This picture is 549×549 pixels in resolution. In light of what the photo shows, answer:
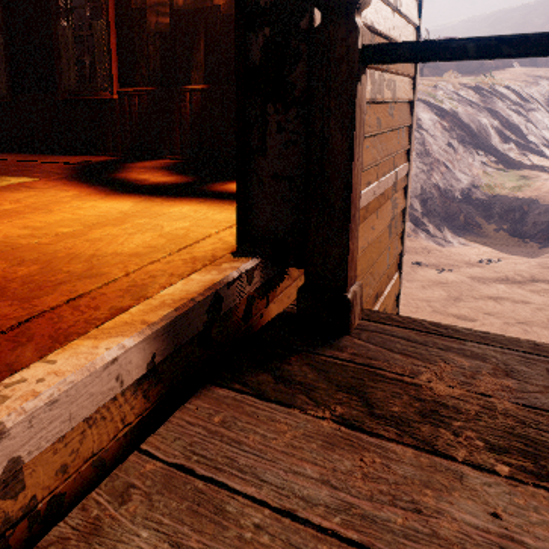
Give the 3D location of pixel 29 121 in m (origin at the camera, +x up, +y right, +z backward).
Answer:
(2.22, -3.58, -6.43)

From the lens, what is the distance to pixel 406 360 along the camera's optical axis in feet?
5.31

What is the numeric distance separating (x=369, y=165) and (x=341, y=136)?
5.82 feet

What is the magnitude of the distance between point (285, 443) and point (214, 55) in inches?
191

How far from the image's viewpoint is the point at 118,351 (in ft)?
3.72

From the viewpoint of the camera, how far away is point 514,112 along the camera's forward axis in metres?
28.6

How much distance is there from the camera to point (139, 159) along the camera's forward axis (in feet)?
18.7

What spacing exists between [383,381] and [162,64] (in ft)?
16.6

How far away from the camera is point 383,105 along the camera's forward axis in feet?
11.4

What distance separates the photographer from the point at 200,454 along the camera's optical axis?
3.80 ft

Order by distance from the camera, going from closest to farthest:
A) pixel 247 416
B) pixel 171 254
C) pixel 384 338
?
pixel 247 416, pixel 384 338, pixel 171 254

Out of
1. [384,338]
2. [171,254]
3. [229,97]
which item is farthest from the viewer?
[229,97]

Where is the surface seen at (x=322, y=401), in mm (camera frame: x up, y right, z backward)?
(-331, 118, -1386)

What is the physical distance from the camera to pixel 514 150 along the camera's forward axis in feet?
86.2

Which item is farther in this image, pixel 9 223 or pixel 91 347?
pixel 9 223

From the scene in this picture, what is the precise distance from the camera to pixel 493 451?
125cm

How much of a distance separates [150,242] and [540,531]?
1764 mm

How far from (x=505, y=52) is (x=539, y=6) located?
87.4 meters

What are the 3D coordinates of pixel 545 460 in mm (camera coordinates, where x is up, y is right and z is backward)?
(-399, 584, -1233)

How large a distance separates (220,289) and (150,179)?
9.66ft

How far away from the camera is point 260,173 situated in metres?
1.92

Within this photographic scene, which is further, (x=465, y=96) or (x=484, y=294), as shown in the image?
(x=465, y=96)

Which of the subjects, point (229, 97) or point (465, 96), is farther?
point (465, 96)
